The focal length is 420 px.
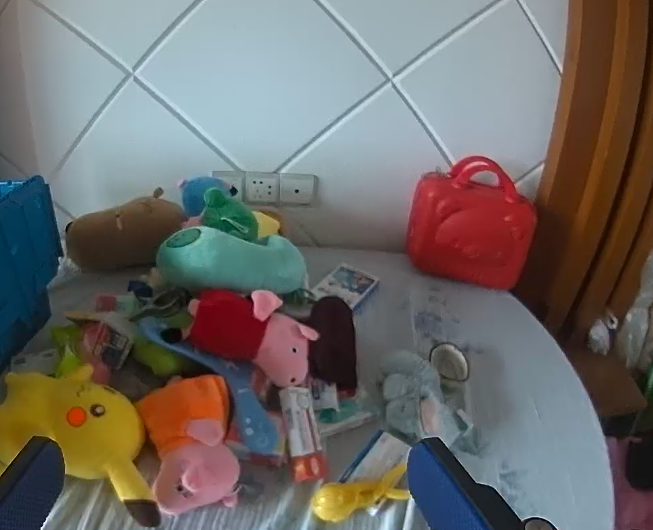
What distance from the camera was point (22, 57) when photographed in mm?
750

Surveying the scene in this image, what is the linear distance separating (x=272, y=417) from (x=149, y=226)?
51.7cm

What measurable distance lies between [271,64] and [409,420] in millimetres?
783

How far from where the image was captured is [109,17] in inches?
29.64

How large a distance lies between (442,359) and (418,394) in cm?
13.9

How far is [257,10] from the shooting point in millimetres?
804

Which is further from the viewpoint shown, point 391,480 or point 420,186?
point 420,186

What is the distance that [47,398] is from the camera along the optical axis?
429 mm

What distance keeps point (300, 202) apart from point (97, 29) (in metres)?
0.67

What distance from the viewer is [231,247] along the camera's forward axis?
0.62 meters

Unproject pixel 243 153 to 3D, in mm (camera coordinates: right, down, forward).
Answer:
(-194, -275, 981)

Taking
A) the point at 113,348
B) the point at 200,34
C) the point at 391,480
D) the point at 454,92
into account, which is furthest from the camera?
the point at 454,92

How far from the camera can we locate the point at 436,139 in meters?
1.00

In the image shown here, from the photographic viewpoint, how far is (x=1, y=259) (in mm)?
502

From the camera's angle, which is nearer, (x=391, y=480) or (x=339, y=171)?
(x=391, y=480)

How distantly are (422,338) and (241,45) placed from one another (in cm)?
74.0

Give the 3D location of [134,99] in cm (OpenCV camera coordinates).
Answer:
(-43.5, -41.4, 87.2)

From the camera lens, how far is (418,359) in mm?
663

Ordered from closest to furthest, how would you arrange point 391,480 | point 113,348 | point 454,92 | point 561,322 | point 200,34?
point 391,480 < point 113,348 < point 200,34 < point 454,92 < point 561,322

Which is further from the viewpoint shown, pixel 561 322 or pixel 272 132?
pixel 561 322

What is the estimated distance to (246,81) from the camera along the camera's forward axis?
35.07 inches

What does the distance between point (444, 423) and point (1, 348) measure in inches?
27.97

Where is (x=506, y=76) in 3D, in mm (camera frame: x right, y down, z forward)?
(474, -477, 913)
